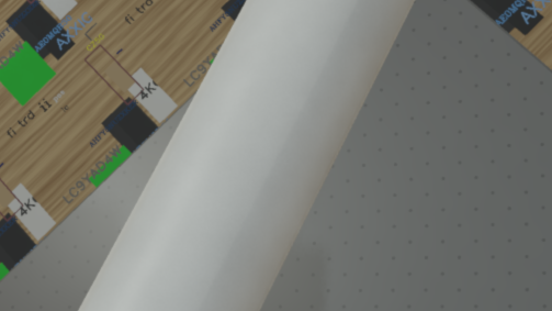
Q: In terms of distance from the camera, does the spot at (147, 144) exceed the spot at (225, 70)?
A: yep
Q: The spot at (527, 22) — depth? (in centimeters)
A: 182.8 centimetres, roughly.
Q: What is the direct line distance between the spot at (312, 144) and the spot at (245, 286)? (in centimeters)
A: Approximately 6.4 centimetres.
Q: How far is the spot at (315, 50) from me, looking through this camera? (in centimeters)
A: Roughly 58.6 centimetres.
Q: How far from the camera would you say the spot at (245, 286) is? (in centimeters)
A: About 56.5 centimetres.
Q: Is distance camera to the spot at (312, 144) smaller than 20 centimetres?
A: nope
